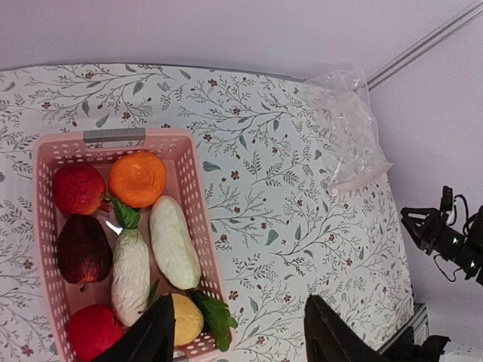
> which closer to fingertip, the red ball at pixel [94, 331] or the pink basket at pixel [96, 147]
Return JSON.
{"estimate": "red ball"}
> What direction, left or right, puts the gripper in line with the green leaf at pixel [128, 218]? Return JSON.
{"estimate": "left"}
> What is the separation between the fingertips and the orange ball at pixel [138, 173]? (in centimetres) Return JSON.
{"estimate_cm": 26.4}
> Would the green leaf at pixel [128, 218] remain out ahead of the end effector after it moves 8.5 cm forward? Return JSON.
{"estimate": true}
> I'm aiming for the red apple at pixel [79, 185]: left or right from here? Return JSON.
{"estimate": "left"}
